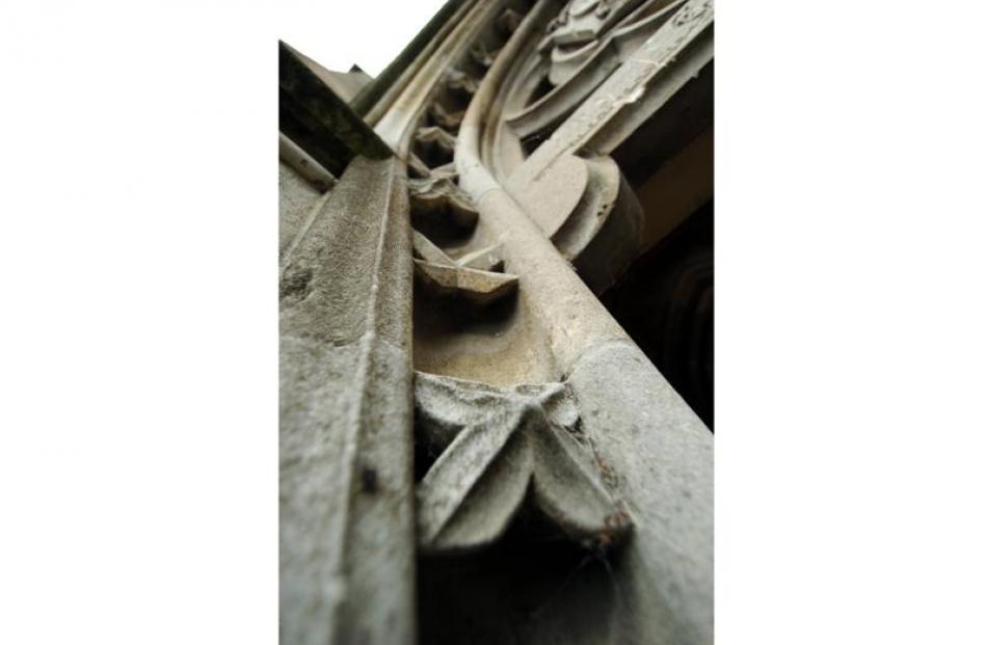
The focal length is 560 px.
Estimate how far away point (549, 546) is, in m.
0.305
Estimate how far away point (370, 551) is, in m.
0.225
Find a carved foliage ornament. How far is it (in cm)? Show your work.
Location: (506, 465)
Edges: (417, 430), (627, 517)
Size in pixels = √((627 − 417)² + (517 − 430)²) = 227 px
Real size ≈ 12.0 cm
Depth = focal length × real size / size in pixels = 560 × 12.0 / 227 = 29.6 cm
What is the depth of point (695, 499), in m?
0.302
